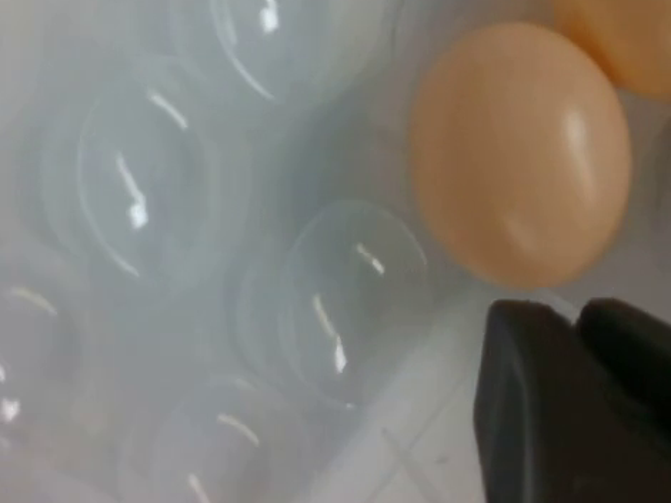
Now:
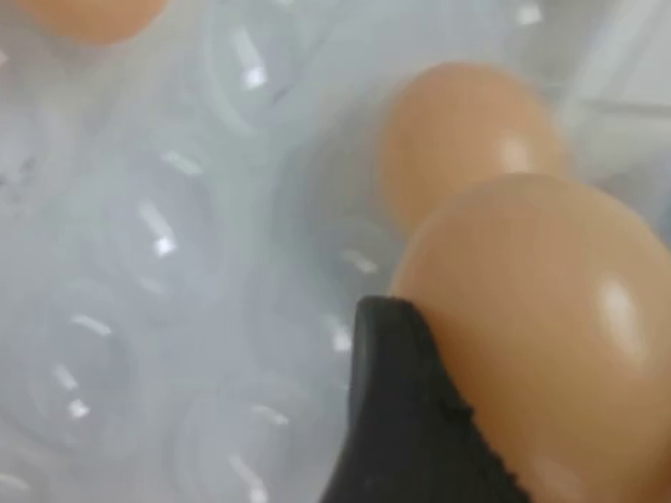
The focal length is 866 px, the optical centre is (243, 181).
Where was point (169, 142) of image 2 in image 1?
out of view
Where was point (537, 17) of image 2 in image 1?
out of view
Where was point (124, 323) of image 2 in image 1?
[190, 117]
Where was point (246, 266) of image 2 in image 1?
[344, 70]
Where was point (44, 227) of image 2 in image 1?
out of view
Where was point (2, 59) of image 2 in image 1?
out of view
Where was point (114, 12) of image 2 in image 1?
out of view
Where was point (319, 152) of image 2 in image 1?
out of view
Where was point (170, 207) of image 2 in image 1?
out of view
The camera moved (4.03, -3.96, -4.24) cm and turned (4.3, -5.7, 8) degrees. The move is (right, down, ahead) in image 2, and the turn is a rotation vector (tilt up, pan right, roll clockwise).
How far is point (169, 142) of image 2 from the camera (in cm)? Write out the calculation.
Match in image 1: out of view, so can't triangulate
Estimated depth ≈ 24.0 cm
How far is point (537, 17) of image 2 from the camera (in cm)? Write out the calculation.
Match in image 1: out of view, so can't triangulate
Estimated depth ≈ 24.0 cm
